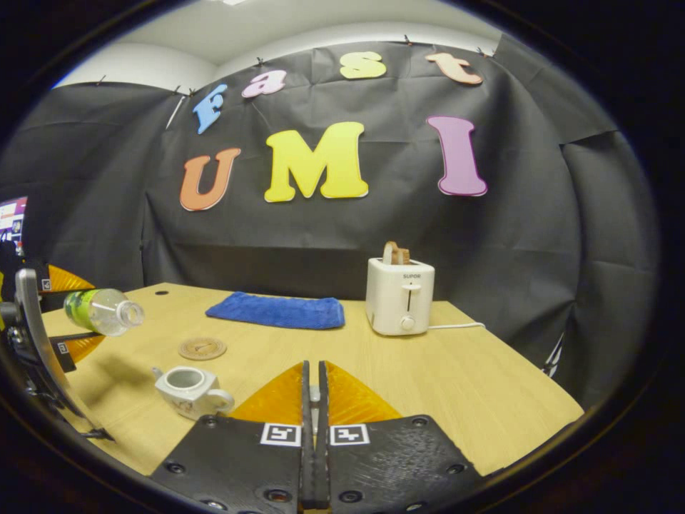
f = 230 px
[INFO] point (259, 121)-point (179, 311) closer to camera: point (179, 311)
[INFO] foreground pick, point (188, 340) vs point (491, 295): point (188, 340)
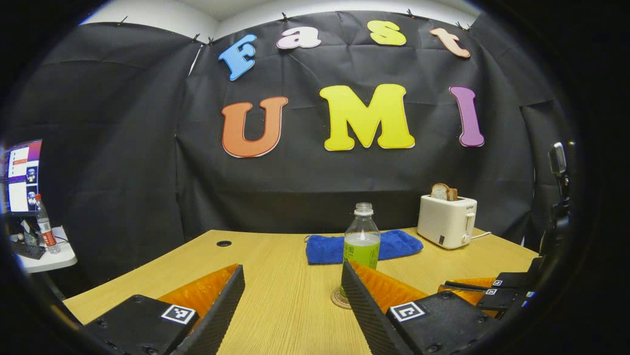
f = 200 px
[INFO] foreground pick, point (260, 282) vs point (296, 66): point (260, 282)
